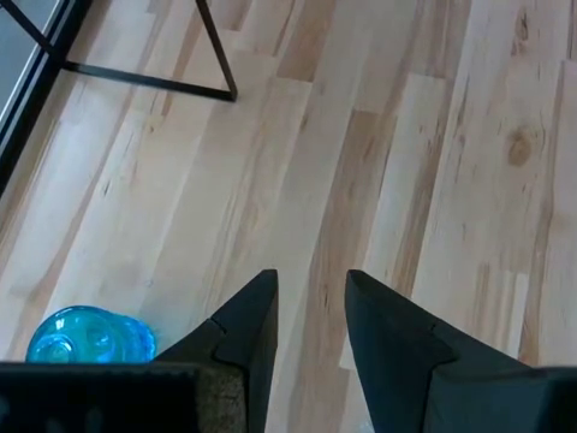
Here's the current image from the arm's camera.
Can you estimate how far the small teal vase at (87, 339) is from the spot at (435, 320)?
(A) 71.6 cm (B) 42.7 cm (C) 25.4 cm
(C) 25.4 cm
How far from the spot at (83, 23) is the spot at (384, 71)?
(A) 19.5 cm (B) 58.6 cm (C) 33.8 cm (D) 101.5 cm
(C) 33.8 cm
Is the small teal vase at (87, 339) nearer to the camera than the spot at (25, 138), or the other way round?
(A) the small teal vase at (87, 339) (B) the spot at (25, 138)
(A) the small teal vase at (87, 339)
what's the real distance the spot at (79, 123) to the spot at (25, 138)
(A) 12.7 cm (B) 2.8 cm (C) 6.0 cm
(C) 6.0 cm
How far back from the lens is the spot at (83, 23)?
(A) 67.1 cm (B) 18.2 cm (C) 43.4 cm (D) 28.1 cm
(C) 43.4 cm
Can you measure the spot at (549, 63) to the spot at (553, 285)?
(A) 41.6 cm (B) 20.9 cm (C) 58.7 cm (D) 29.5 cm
(B) 20.9 cm
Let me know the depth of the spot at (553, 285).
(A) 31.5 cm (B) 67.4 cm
(A) 31.5 cm
